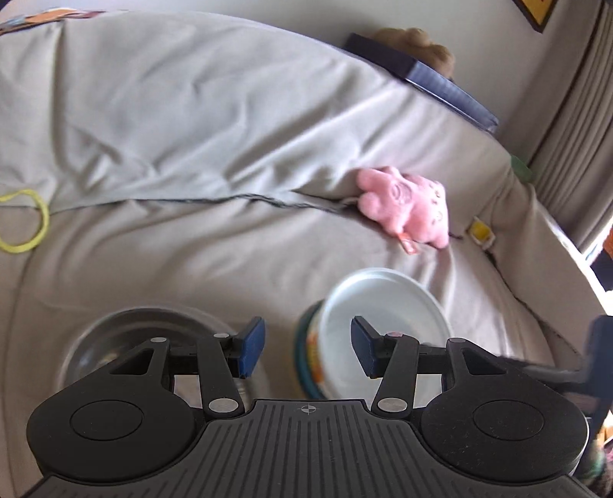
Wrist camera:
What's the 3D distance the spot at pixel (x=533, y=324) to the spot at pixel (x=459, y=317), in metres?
~0.364 m

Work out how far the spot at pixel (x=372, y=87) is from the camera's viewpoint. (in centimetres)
~41.7 cm

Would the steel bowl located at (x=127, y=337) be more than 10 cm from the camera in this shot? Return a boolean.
True

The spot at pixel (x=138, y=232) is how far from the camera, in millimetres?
~330 mm

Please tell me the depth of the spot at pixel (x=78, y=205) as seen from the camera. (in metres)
~0.332 m

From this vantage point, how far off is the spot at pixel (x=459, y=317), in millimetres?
~459 mm

